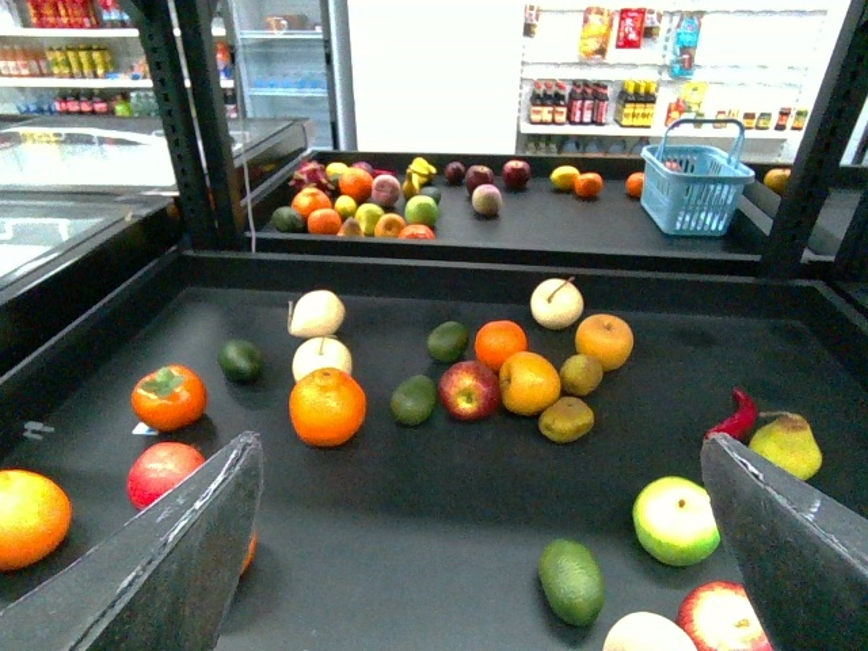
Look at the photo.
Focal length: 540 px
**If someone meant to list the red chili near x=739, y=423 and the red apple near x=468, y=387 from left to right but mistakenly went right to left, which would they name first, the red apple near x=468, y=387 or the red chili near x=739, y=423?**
The red chili

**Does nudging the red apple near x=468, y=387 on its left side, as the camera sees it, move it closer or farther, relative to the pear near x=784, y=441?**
Closer

